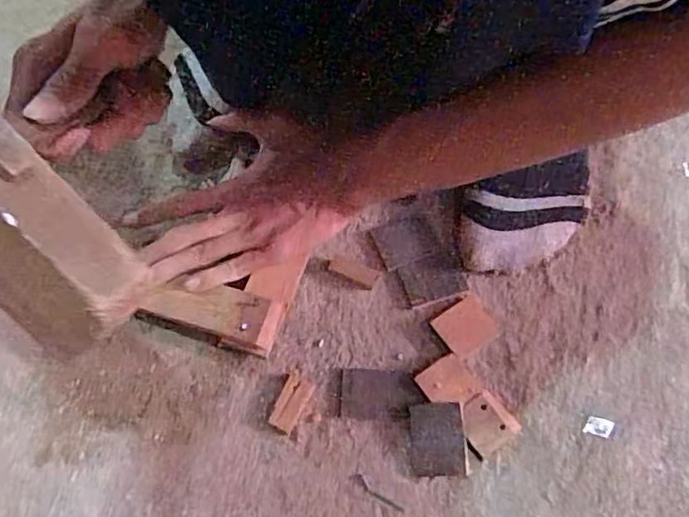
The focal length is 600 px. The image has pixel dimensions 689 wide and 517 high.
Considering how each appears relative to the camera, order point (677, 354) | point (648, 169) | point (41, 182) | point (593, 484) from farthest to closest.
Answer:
point (648, 169) → point (677, 354) → point (593, 484) → point (41, 182)

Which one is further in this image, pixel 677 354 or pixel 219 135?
pixel 219 135

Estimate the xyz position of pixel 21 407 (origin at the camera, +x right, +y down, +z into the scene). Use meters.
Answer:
(-0.228, 0.105, 0.420)

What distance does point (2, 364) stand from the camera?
43.1cm

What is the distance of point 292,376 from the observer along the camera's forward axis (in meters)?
0.43

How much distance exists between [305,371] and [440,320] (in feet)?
0.35

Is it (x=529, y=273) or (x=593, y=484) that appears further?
(x=529, y=273)

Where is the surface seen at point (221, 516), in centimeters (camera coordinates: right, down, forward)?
(-8.1, 16.9, 39.1)

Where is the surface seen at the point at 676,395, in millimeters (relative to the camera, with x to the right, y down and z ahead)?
(232, 96, 418)

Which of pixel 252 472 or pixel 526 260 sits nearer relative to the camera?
pixel 252 472

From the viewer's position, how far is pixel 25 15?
1.987ft

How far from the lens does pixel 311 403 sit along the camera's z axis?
1.394 feet

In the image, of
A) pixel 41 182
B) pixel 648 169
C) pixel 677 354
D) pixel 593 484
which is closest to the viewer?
pixel 41 182

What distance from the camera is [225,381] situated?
0.43 m

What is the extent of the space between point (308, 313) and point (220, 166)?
0.508 ft

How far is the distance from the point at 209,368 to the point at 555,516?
0.26 meters

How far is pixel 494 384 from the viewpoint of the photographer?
0.43 m

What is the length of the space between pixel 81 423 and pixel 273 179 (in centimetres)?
22.4

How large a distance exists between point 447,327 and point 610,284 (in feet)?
0.43

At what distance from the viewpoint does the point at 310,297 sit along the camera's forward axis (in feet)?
1.52

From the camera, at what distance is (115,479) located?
1.309 feet

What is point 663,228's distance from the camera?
47.7cm

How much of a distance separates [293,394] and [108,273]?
0.594 feet
